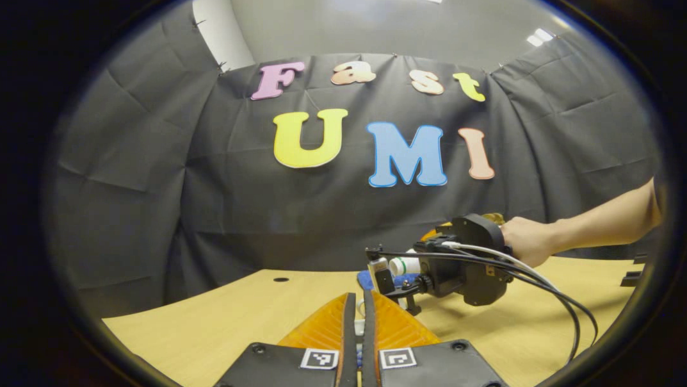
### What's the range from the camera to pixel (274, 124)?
0.903 m.

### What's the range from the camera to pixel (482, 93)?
0.953 m.

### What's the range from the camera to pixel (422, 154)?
0.864 m.

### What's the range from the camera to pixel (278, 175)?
0.839 m.

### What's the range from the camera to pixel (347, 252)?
0.799 m.

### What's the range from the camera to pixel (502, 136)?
0.869 m.

